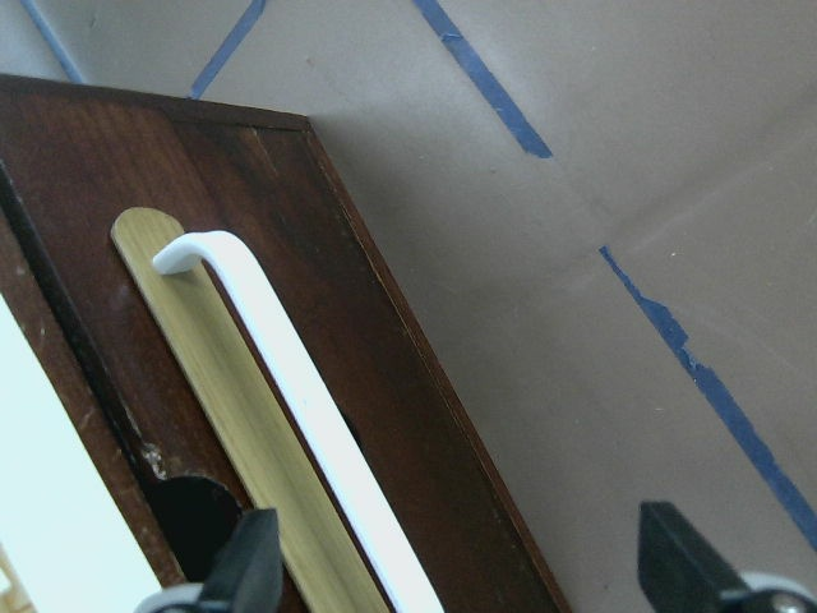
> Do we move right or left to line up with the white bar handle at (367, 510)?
left
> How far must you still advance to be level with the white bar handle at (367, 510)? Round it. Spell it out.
two centimetres
